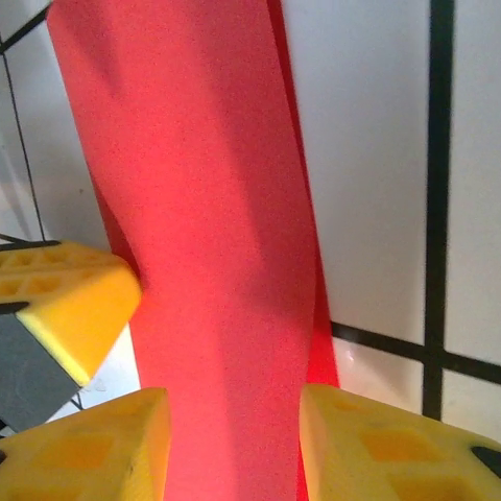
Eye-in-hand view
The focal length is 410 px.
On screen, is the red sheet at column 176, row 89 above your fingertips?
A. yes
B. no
A.
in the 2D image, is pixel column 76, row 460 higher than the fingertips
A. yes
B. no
B.
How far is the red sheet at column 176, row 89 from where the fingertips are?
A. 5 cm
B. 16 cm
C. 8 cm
C.
